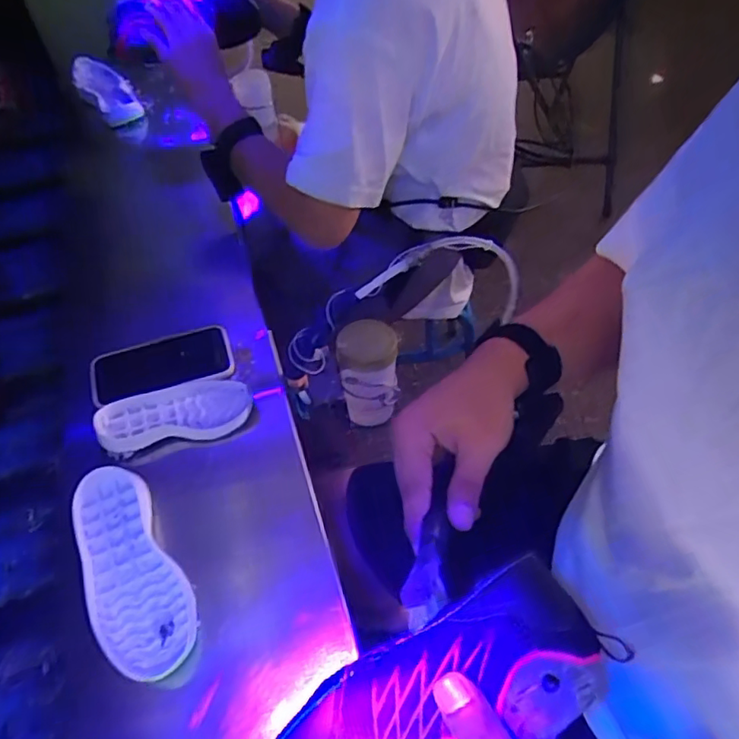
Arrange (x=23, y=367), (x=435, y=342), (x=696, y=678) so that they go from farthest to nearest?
1. (x=435, y=342)
2. (x=23, y=367)
3. (x=696, y=678)

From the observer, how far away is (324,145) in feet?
2.16

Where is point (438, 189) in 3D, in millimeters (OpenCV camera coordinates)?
(92, -240, 761)

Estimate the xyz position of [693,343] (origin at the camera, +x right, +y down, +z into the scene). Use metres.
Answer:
(0.177, -0.014, 0.311)

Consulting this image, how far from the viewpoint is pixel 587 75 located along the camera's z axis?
1.65 m

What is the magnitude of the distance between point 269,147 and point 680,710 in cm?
68.3

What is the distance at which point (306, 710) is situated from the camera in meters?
0.31

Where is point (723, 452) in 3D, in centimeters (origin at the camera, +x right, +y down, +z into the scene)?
(18.2, 4.3, 29.2)

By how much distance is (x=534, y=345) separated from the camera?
43.9 centimetres

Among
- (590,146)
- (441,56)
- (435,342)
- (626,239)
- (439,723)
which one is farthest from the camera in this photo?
(590,146)

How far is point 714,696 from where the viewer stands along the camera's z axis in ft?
1.02

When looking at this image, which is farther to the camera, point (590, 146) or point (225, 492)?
point (590, 146)

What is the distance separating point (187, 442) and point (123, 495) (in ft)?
0.27

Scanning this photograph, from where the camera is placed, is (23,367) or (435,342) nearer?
(23,367)

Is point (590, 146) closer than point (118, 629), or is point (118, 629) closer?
point (118, 629)

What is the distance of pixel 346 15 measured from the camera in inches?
23.91

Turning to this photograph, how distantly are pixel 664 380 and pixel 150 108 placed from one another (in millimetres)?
988

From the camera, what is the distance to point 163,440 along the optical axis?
23.56 inches

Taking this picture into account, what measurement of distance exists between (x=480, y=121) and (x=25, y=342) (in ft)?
2.24

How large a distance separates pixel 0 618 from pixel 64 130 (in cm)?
92.6

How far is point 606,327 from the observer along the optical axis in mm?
474

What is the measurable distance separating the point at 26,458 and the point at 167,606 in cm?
27.8

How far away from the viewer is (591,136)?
180.6 centimetres
